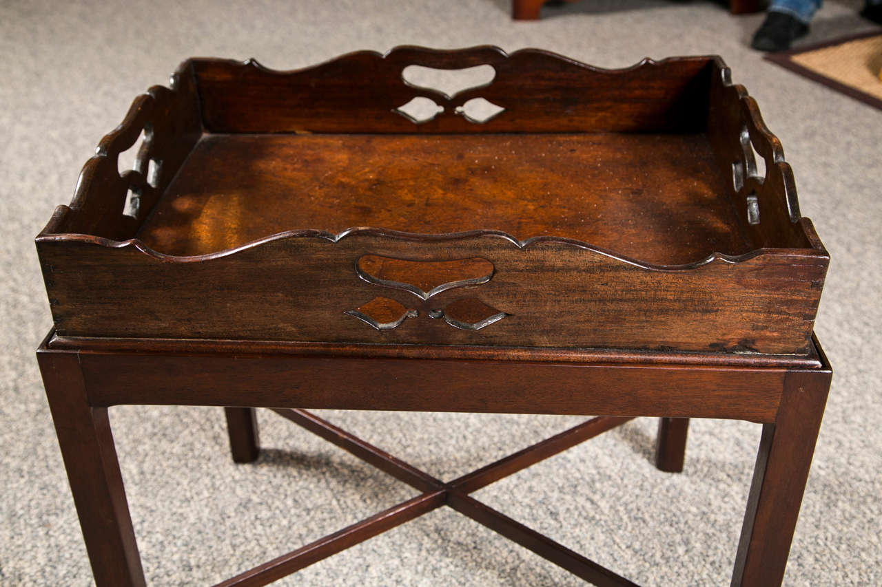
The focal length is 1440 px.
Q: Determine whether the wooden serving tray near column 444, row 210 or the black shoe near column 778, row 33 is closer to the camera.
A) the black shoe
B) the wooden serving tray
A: B
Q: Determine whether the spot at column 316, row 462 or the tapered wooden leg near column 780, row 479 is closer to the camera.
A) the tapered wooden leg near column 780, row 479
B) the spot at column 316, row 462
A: A
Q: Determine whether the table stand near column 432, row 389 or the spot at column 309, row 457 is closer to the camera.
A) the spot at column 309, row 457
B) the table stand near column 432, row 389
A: B
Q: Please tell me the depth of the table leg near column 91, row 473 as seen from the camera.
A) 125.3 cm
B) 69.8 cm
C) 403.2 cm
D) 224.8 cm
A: A
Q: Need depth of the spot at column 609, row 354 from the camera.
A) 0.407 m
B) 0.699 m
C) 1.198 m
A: C
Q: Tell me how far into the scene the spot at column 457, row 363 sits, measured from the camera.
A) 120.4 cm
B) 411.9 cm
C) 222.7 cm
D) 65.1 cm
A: A
